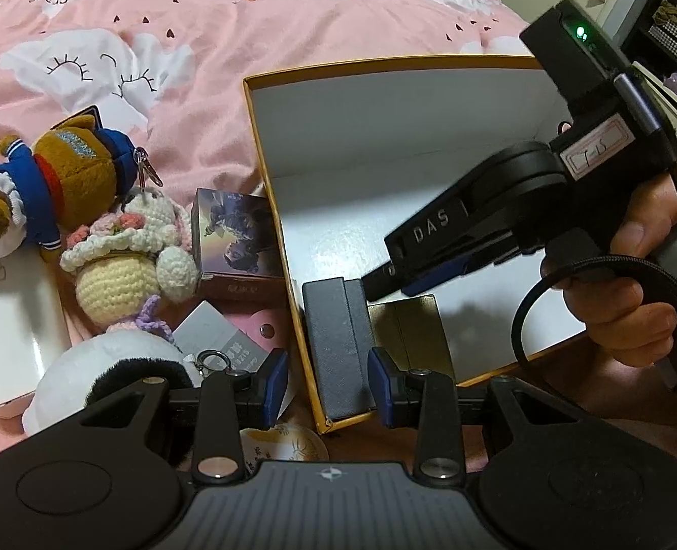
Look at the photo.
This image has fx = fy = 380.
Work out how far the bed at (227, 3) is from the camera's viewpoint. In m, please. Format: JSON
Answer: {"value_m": 0.372}
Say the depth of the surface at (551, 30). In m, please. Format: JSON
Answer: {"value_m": 0.115}
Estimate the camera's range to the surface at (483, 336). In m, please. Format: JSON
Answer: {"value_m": 0.270}
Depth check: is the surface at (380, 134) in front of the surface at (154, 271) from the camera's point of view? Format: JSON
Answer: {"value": false}
